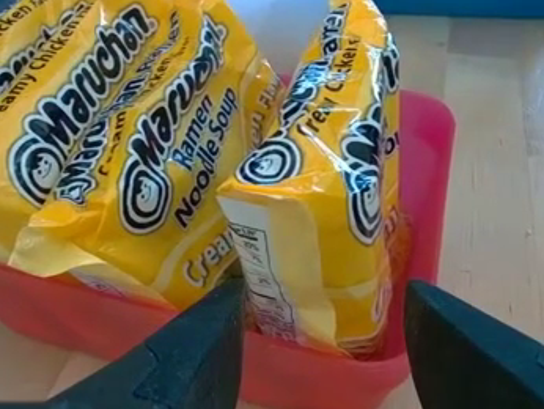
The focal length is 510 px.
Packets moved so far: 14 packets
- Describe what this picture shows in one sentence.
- Several yellow packets of Maruchan ramen noodle soup sit in a pinkish-red bin on a light wooden surface, with dark gripper fingers reaching in from the bottom.
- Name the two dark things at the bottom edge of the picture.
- gripper fingers
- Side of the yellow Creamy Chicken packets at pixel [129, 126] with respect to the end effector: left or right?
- left
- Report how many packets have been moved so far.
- 14 packets
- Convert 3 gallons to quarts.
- 12 quarts
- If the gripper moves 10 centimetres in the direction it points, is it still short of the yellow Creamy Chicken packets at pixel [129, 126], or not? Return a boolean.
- false
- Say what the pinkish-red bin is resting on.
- a light wooden surface
